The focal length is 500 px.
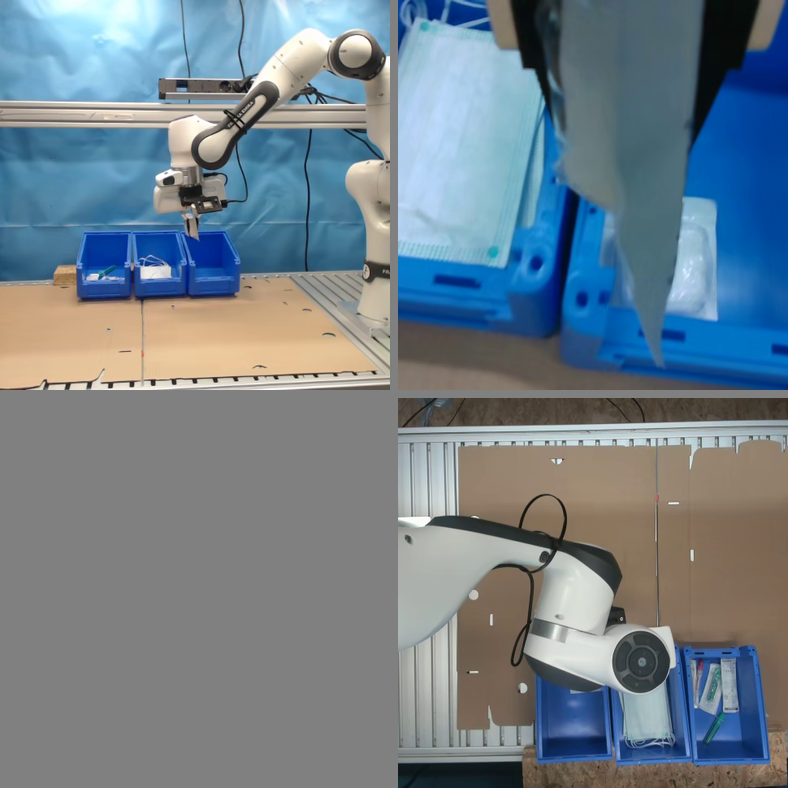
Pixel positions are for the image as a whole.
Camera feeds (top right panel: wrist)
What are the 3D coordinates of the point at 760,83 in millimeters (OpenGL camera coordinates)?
(131, 87, -390)

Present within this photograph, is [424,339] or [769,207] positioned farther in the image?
[769,207]

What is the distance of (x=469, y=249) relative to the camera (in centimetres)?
29.9

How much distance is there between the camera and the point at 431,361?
0.27 meters

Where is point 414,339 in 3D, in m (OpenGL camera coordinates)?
(-0.095, -0.077, -0.273)

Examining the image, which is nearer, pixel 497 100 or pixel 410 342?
pixel 410 342

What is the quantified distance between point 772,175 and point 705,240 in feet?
0.29

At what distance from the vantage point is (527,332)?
261 mm

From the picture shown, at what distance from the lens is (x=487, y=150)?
334 mm

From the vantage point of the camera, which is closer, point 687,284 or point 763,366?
point 763,366

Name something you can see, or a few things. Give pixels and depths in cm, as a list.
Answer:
- plain white pad packet (697, 259): 29.7 cm

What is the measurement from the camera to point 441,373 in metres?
0.26

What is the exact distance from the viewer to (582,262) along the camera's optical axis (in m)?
0.19

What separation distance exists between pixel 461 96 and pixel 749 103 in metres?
0.21

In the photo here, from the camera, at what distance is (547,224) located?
0.656ft

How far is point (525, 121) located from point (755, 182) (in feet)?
0.55

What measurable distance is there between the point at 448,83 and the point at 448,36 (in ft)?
0.14

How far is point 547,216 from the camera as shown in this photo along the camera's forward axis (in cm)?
20.1
